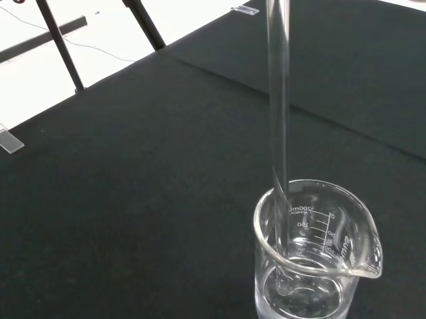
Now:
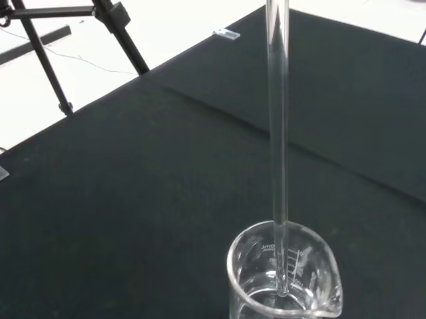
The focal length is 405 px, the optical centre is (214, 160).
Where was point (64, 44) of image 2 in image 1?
[81, 34]
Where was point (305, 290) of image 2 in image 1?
[337, 257]
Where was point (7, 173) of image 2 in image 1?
[22, 144]
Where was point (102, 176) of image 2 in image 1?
[118, 147]
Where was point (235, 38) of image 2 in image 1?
[254, 14]
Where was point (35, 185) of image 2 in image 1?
[50, 155]
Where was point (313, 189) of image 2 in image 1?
[341, 159]
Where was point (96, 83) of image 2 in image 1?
[112, 72]
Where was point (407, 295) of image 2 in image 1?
out of view
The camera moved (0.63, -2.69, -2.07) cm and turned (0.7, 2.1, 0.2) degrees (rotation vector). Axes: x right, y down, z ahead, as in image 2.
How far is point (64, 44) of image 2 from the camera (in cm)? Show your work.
In image 1: (81, 34)
Lens distortion: small
Corrected for the turn = (81, 34) rotated by (-0.7, -2.1, -0.2) degrees = (64, 38)
Disparity in y = 38 − 44 = -6 px, too small to triangulate
Depth by eye ≈ 233.0 cm
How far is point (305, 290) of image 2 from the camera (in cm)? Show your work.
In image 1: (337, 257)
Lens distortion: small
Corrected for the turn = (337, 257) rotated by (-0.7, -2.1, -0.2) degrees = (322, 261)
Disparity in y = 261 − 290 = -29 px
Pixels from centre = 261 − 160 = 101 px
Depth = (focal length × move down − pixels from centre × move ahead) ÷ disparity = (405 × (-2.69) − 101 × (-2.07)) ÷ (-29) = (-1089.45 − (-209.07)) ÷ (-29) = -880.38 ÷ (-29) = 30.4 cm
